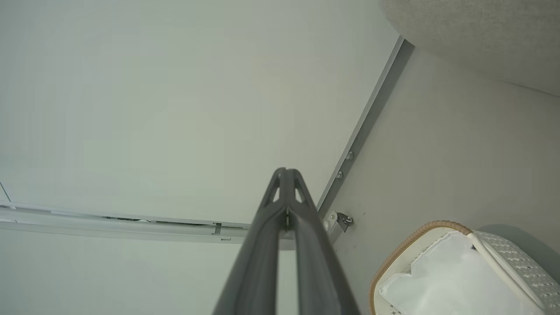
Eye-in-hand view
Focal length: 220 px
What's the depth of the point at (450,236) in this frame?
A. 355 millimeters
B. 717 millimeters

A

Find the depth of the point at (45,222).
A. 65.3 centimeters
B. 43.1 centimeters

A

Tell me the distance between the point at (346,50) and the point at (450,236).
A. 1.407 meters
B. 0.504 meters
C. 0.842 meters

B

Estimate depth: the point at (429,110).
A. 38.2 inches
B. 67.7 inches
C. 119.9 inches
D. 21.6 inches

D

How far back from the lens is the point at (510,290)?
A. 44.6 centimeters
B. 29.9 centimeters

B

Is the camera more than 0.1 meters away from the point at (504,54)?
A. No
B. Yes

B

